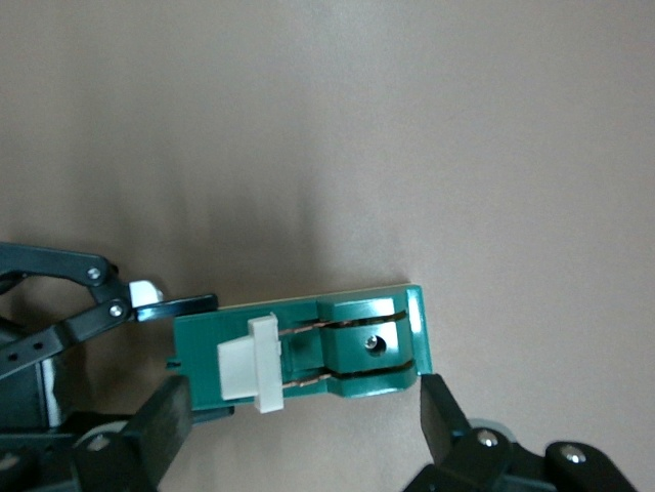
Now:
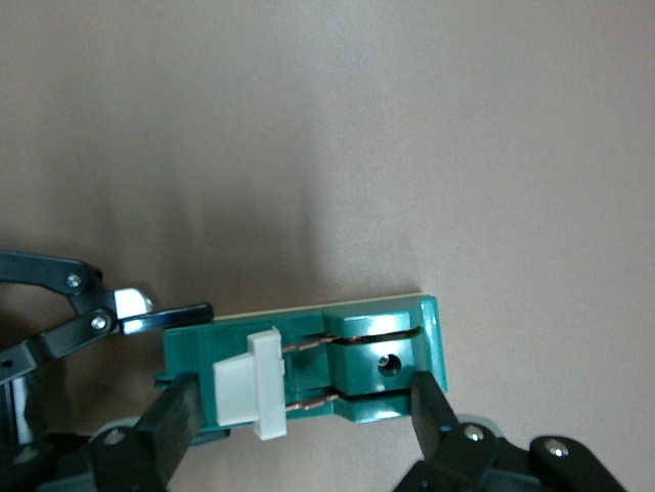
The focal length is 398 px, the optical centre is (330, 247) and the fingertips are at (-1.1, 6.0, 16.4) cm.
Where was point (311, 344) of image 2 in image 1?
[305, 328]
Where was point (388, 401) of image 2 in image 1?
[375, 379]
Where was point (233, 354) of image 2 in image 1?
[236, 336]
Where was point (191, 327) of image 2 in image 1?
[198, 315]
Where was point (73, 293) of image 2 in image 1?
[93, 284]
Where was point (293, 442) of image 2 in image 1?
[292, 420]
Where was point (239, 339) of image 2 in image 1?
[241, 324]
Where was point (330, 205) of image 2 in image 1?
[324, 204]
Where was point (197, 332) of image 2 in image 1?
[203, 319]
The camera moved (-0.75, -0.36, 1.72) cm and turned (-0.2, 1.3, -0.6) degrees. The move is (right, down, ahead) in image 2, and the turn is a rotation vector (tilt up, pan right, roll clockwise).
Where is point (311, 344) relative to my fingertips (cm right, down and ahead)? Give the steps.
In image 1: (305, 328)
Lens distortion: small
With the camera's turn undone = (305, 328) rotated by (0.2, -1.3, 0.6) degrees = (295, 326)
Parallax in y = 326 - 344 = -18 px
Pixels from centre = 326 - 247 = 79 px
Depth = (focal length * move down - pixels from centre * move ahead) / parallax = (398 * (-0.36) - 79 * 1.72) / (-18) = (-143.28 - 135.88) / (-18) = -279.16 / (-18) = 15.5 cm
Right of the camera = (x - centre x) * depth / focal length = (311 - 330) * 15.5 / 398 = -0.7 cm
Down from the camera = (y - centre y) * depth / focal length = (344 - 247) * 15.5 / 398 = 3.8 cm
From the fingertips = (right, down, depth) - fingertips = (-0.7, 3.8, 15.5) - (-1.1, 6.0, 16.4) = (0.4, -2.2, -0.9) cm
Between the fingers? no
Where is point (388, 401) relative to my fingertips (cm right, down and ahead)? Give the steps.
In image 1: (375, 379)
Lens distortion: small
With the camera's turn undone = (375, 379) rotated by (0.2, -1.3, 0.6) degrees = (364, 378)
Parallax in x = 364 - 388 = -24 px
Pixels from centre = 364 - 330 = 34 px
Depth = (focal length * move right - pixels from centre * move ahead) / parallax = (398 * (-0.75) - 34 * 1.72) / (-24) = (-298.5 - 58.48) / (-24) = -356.98 / (-24) = 14.9 cm
Right of the camera = (x - centre x) * depth / focal length = (388 - 330) * 14.9 / 398 = 2.2 cm
Down from the camera = (y - centre y) * depth / focal length = (401 - 247) * 14.9 / 398 = 5.8 cm
From the fingertips = (right, down, depth) - fingertips = (2.2, 5.8, 14.9) - (-1.1, 6.0, 16.4) = (3.3, -0.2, -1.5) cm
Between the fingers? maybe
